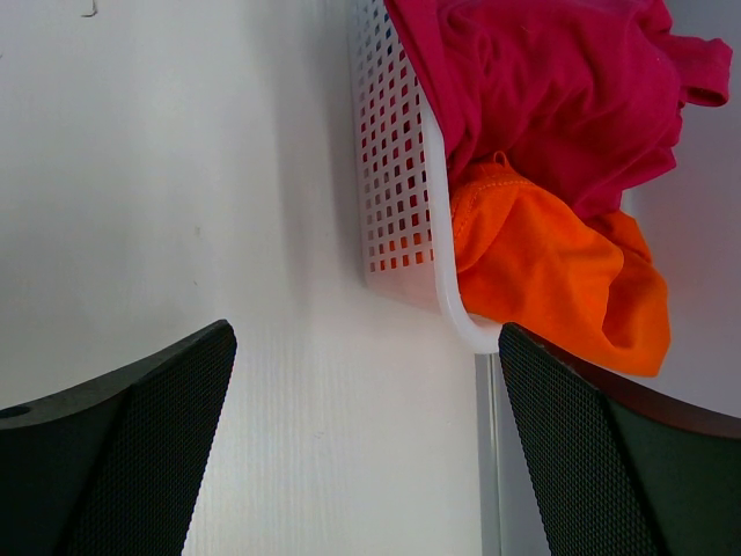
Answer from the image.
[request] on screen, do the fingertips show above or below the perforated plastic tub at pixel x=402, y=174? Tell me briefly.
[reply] In the picture, the fingertips are below the perforated plastic tub at pixel x=402, y=174.
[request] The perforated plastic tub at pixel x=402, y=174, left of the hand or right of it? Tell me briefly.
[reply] Easy: right.
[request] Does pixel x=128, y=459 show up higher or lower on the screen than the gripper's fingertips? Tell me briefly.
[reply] In the photo, pixel x=128, y=459 appears lower than the gripper's fingertips.
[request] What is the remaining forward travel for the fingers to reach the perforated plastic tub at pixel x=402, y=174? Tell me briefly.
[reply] 12.6 cm ahead.
